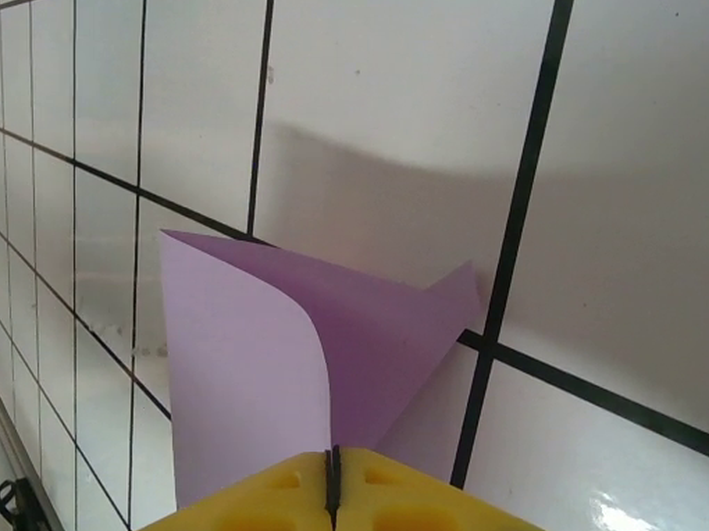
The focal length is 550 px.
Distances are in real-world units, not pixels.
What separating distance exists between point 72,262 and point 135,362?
0.354 feet

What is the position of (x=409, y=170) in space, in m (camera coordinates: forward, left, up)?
(0.138, -0.013, 0.024)

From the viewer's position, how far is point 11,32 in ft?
1.371

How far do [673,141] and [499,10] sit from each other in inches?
1.79

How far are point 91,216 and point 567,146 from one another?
285 millimetres

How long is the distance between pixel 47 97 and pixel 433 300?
13.56 inches

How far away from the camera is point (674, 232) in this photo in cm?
9.7

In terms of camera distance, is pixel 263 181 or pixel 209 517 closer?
pixel 209 517

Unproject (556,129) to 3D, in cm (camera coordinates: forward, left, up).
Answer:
(11.1, -4.0, 2.7)

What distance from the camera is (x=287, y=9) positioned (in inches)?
6.63

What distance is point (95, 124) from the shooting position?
0.298 m

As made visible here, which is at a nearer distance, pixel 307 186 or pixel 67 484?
pixel 307 186

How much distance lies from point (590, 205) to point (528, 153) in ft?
0.055

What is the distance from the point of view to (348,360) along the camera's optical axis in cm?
12.2

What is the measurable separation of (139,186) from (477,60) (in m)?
0.189

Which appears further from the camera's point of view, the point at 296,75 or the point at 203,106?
the point at 203,106

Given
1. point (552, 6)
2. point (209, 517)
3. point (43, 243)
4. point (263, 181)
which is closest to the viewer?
point (209, 517)

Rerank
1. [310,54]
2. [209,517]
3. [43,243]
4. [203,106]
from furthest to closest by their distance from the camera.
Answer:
[43,243] > [203,106] > [310,54] > [209,517]

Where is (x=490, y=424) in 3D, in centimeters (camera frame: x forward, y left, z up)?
(12.7, -3.1, -3.7)

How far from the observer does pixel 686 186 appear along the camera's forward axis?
95 mm

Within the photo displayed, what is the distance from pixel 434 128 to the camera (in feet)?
0.433

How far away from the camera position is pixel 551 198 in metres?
0.112

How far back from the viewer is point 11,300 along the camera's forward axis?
0.499 meters
